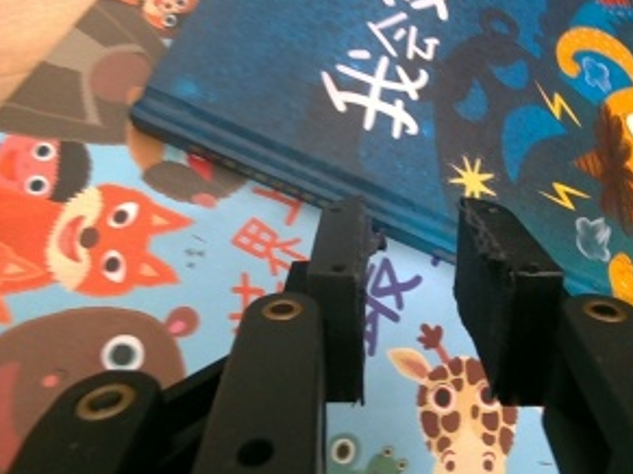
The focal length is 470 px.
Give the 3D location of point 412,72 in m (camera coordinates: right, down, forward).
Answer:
(0.033, -0.056, 0.157)

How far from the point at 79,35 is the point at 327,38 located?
7.4 cm

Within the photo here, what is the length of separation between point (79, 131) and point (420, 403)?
121mm

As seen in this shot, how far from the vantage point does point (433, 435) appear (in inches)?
5.10

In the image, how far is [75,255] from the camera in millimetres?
126

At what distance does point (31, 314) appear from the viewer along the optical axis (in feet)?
0.39

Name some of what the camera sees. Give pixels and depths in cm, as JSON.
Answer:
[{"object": "animal book", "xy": [68, 253], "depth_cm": 12.6}]

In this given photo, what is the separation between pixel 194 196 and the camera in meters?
0.14

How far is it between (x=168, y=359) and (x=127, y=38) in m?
0.10

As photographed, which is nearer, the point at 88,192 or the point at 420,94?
the point at 88,192

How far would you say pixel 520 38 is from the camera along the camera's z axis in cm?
17.3

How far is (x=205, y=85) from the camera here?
0.14 m

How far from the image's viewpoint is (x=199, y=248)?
13.2 centimetres

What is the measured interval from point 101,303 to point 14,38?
0.10 meters

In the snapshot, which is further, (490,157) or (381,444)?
(490,157)

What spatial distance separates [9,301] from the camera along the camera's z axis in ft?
0.39

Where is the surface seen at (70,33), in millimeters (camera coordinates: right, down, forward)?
(-71, -60, 144)

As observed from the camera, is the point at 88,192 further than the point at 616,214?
No
